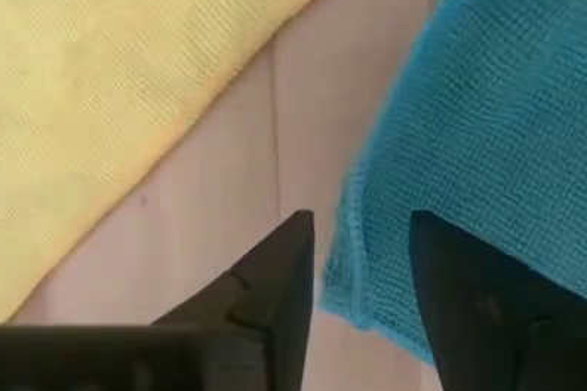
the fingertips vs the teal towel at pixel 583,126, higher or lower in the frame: lower
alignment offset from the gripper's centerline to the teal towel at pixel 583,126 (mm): right by 51, then up by 21
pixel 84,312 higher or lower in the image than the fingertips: lower
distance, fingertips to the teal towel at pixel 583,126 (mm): 56
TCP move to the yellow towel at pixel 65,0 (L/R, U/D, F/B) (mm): left by 94, then up by 45, then forward by 70
